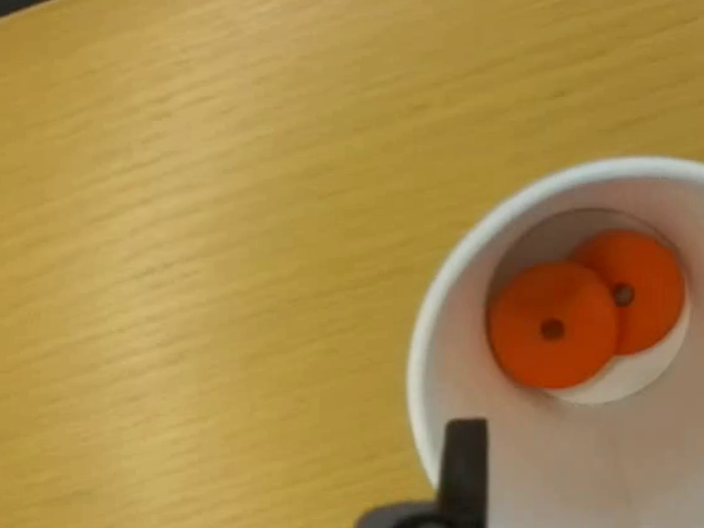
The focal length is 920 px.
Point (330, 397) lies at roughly 0.296m from the camera.
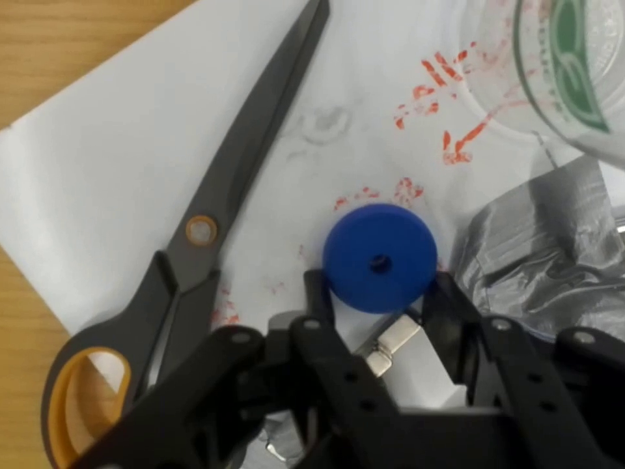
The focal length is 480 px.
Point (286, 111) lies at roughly 0.151m from the camera.
